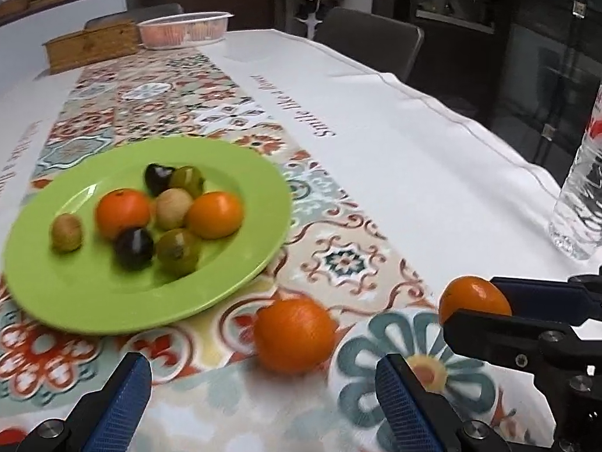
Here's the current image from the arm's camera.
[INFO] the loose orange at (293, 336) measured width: 4.0cm
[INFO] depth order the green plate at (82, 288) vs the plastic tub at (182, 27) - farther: The plastic tub
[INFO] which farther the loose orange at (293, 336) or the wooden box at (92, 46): The wooden box
